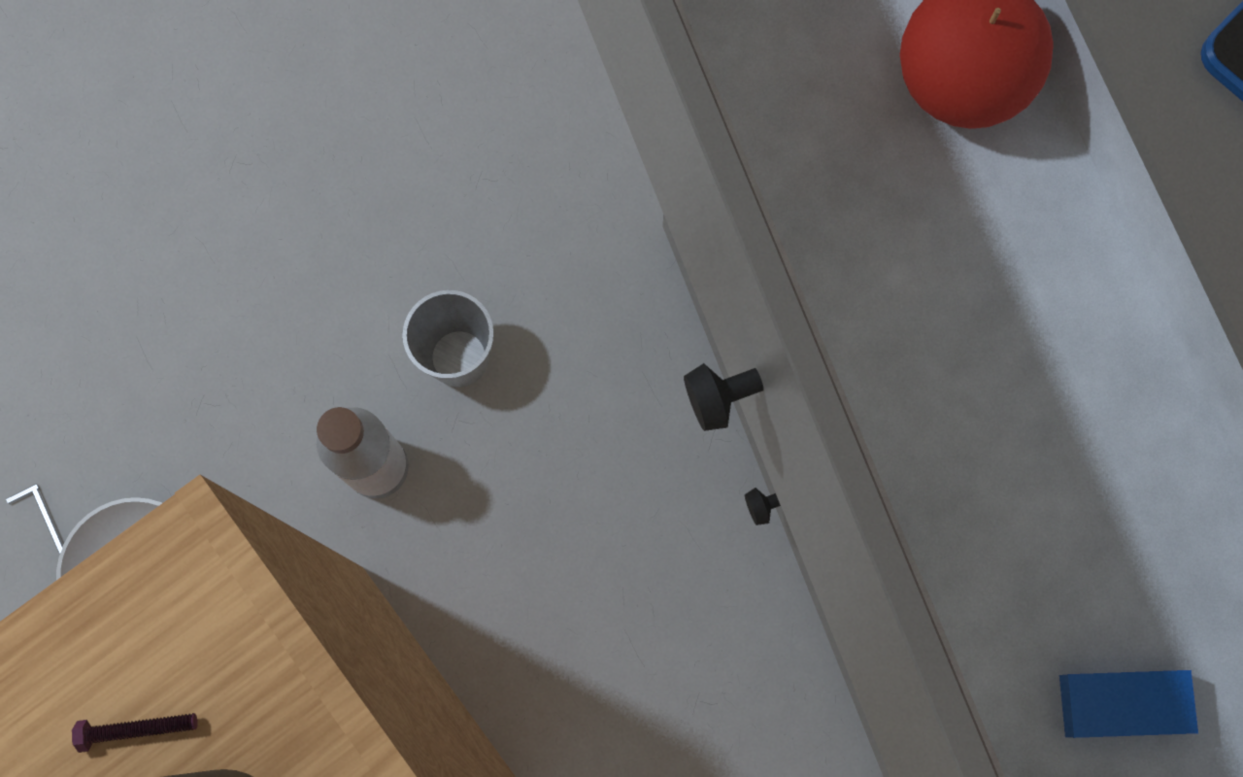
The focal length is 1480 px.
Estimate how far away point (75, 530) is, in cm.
112.2
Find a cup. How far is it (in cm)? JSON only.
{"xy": [449, 337], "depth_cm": 117.8}
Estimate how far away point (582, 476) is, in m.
1.158
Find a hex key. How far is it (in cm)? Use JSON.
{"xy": [43, 510], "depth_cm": 114.8}
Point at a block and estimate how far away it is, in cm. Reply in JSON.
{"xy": [1128, 703], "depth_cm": 62.5}
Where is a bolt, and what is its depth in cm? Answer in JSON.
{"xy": [129, 729], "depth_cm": 67.2}
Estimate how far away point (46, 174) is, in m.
1.214
